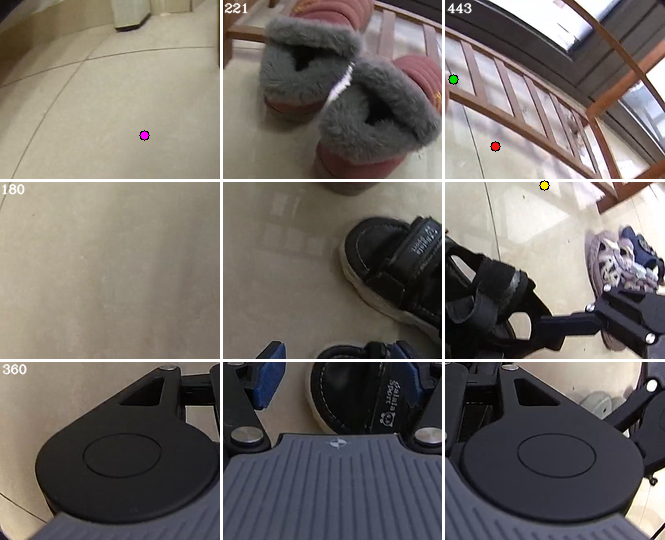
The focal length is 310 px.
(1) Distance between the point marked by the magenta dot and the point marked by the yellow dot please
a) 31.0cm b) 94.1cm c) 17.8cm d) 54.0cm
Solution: d
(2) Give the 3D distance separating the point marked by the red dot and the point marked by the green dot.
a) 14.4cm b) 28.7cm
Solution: a
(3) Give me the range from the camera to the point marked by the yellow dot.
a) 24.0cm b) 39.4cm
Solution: b
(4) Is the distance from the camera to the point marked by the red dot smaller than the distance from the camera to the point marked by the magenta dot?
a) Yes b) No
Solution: b
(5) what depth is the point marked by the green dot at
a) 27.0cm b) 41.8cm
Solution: b
